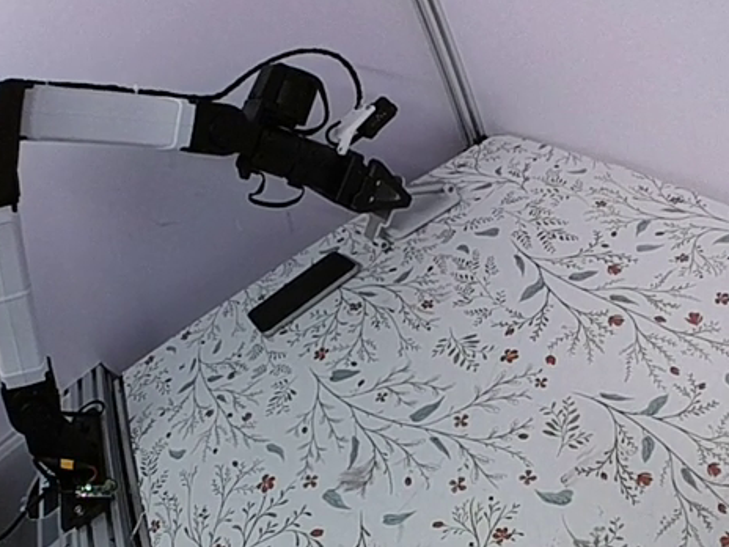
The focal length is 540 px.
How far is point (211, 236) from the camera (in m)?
0.780
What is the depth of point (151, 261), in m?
0.759
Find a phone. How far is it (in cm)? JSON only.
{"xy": [308, 288], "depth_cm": 67.2}
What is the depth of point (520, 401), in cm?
42.6
